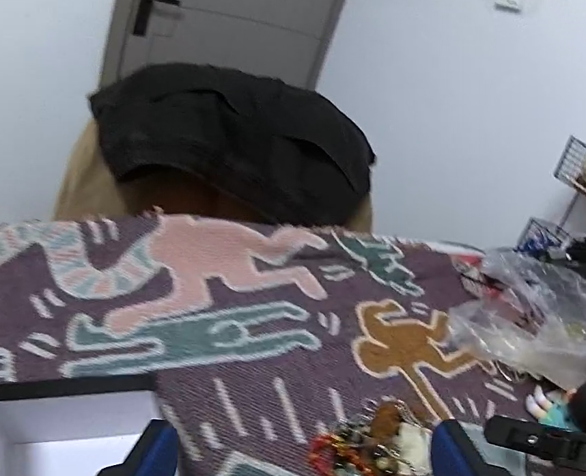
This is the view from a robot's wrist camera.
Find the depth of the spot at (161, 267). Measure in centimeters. 41.1 centimetres
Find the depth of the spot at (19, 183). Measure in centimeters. 143.4 centimetres
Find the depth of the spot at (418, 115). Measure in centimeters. 126.7 centimetres
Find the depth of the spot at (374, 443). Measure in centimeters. 24.6 centimetres
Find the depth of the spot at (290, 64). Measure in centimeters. 170.3 centimetres
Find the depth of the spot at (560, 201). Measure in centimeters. 84.4 centimetres
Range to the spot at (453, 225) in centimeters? 113.9 centimetres
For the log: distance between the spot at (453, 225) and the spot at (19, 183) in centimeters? 158.7 centimetres
